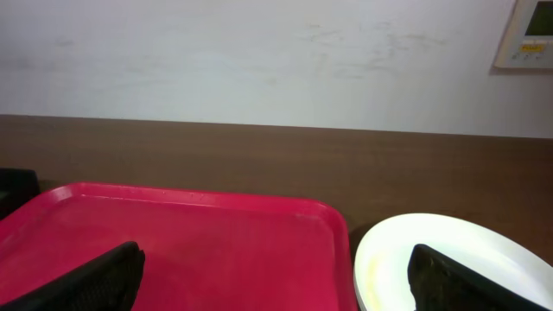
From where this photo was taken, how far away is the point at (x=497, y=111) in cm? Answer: 55.8
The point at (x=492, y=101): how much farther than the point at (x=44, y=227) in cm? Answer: 20.3
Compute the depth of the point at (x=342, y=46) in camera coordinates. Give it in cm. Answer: 53.3
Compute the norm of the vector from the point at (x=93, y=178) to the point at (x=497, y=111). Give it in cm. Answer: 75.7
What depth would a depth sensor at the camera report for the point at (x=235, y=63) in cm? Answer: 57.5
